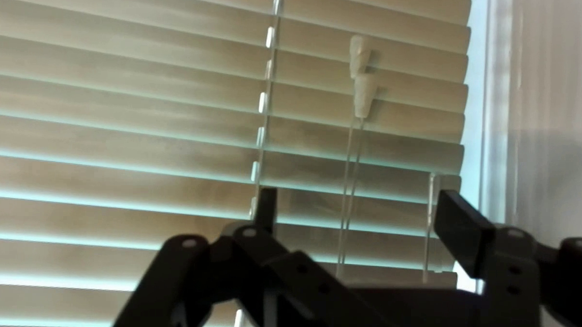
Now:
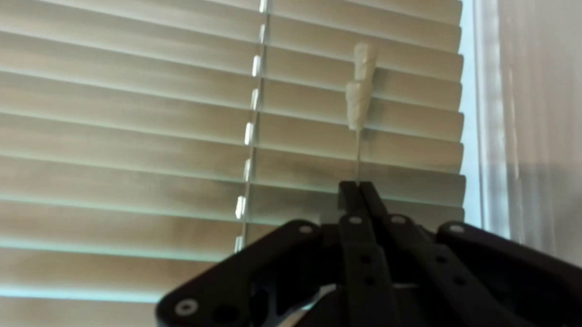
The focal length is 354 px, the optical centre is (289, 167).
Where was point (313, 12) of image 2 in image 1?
out of view
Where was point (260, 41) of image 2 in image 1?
out of view
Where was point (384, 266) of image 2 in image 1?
on the gripper
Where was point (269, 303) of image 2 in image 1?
on the gripper
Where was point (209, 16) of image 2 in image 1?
out of view
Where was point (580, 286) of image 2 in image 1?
on the gripper
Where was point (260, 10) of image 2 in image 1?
out of view
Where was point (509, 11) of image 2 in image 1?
out of view
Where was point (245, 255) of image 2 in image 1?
on the gripper
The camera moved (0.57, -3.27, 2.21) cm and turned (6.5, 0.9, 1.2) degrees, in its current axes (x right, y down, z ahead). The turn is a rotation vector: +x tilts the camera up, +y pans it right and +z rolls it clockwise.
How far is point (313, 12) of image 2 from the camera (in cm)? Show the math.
In image 1: out of view, so can't triangulate
Depth ≈ 20.3 cm
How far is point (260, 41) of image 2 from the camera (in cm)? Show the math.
In image 1: out of view, so can't triangulate
Depth ≈ 19.4 cm
